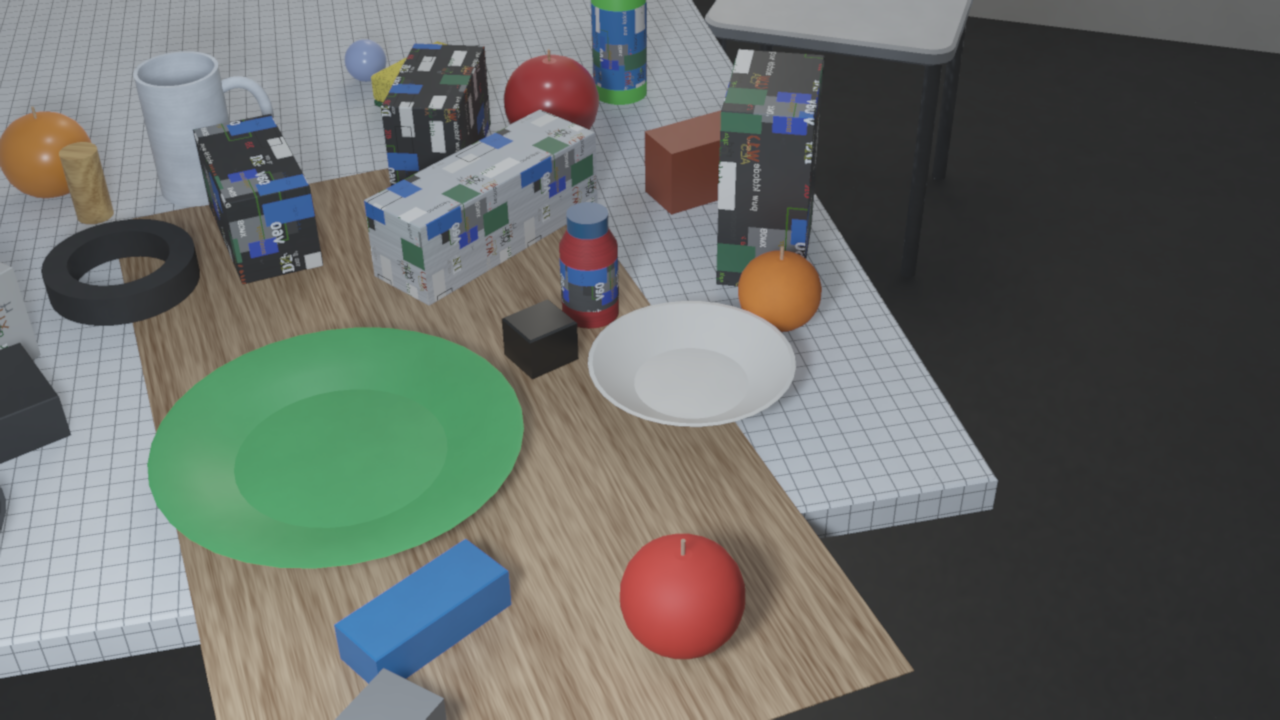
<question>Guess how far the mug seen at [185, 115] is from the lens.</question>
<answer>I'd estimate 116.2 cm.</answer>
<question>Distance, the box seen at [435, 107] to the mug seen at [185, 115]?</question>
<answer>19.9 cm or so.</answer>
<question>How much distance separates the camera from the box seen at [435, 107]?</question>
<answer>It's about 118.1 cm away.</answer>
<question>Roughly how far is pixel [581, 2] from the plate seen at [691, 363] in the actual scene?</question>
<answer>Best guess: 65.0 cm.</answer>
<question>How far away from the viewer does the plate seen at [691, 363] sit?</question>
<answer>Looks like 102.6 cm.</answer>
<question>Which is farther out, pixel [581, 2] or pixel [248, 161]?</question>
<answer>Probably pixel [581, 2].</answer>
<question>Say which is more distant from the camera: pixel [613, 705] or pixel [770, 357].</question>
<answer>I think pixel [770, 357].</answer>
